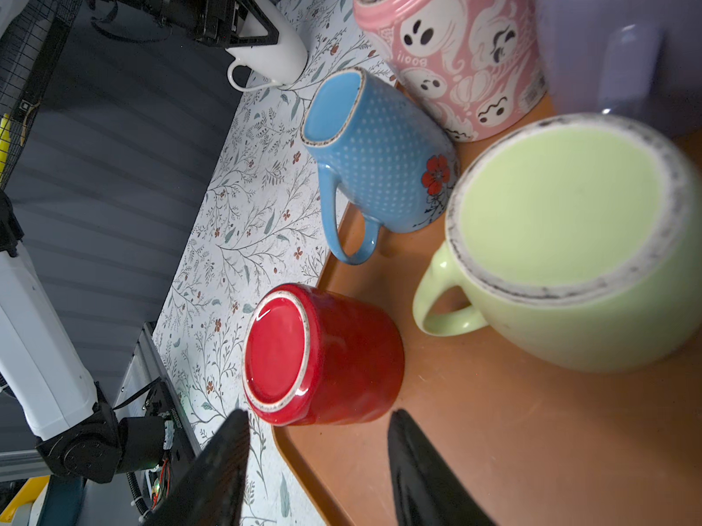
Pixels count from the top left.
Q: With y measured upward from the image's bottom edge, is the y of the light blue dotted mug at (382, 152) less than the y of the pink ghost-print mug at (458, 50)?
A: yes
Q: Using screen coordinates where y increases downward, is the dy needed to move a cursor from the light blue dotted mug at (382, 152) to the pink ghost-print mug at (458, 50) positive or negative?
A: negative
